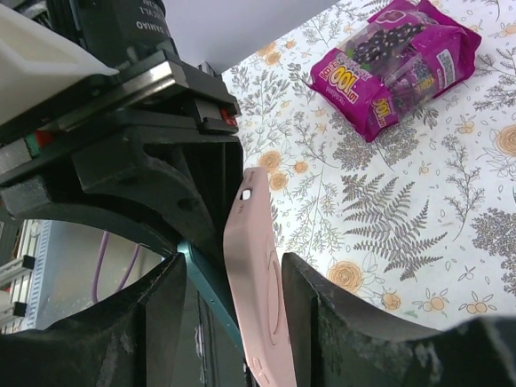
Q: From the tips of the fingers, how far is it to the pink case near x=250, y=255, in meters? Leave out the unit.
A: 0.011
